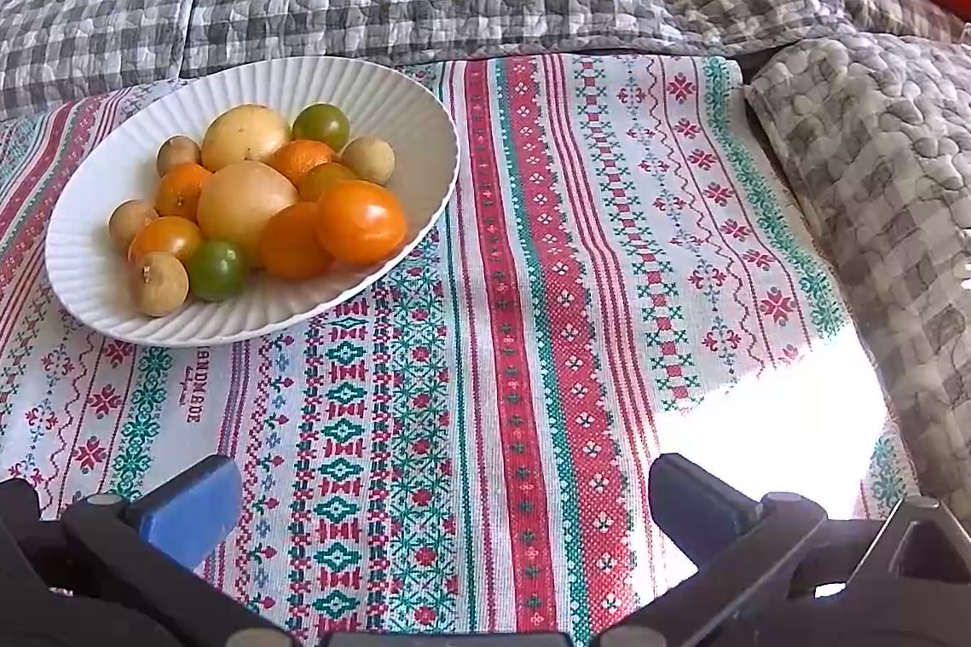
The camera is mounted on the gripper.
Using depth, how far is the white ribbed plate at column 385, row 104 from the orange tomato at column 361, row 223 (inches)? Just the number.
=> 4.9
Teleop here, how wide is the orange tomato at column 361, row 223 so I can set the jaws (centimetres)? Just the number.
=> 3.4
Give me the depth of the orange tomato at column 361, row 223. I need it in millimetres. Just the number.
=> 235
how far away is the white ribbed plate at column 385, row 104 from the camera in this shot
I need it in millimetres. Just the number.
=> 331
